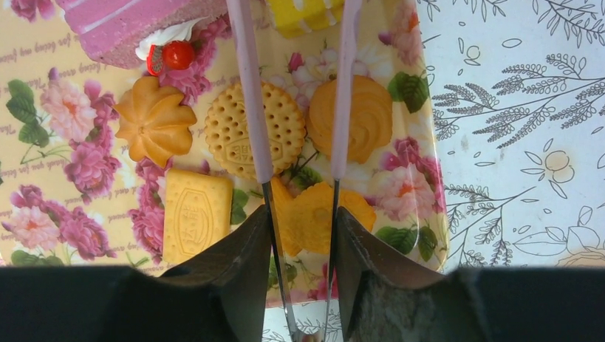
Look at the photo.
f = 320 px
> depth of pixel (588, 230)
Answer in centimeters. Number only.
15.9
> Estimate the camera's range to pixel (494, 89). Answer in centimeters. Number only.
14.8
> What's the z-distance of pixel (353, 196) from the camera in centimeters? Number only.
15.7
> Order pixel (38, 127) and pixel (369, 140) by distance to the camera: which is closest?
pixel (369, 140)
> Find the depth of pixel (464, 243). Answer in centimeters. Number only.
16.9
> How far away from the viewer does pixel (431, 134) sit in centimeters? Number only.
14.0
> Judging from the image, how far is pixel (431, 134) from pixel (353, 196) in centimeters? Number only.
4.6
